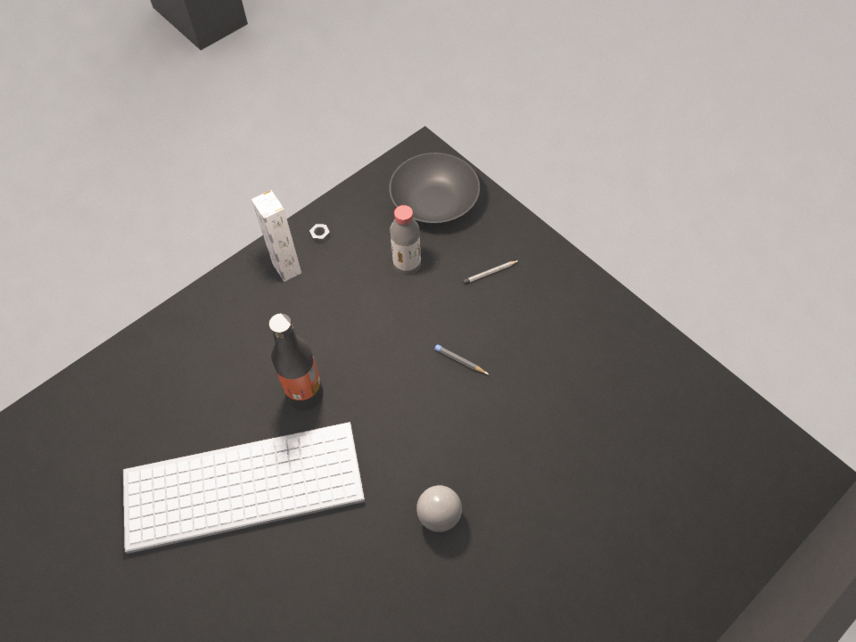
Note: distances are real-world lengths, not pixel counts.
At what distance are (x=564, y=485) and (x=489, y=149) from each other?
1758mm

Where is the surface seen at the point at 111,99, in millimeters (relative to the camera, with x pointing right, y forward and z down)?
(-1169, 2900, -819)

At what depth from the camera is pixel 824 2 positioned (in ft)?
10.20

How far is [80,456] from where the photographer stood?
4.077ft

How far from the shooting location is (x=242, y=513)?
1.18 metres

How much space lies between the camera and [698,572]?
1.14 m

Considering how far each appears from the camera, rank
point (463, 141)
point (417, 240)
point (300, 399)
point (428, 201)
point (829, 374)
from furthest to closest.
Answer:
point (463, 141) > point (829, 374) > point (428, 201) > point (417, 240) > point (300, 399)

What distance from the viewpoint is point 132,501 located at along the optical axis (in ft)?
3.89

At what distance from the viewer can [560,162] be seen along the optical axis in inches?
106.53

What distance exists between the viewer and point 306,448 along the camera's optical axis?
1226 mm

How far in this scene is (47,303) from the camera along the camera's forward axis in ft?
8.03

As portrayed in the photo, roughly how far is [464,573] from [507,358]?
1.192ft

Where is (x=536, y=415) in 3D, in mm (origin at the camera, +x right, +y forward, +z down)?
(175, 1265, 153)

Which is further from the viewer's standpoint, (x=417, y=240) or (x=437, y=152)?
(x=437, y=152)

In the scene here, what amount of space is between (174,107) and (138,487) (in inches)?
79.92

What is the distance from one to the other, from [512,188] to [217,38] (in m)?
1.33

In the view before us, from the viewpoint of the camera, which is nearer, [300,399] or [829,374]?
[300,399]
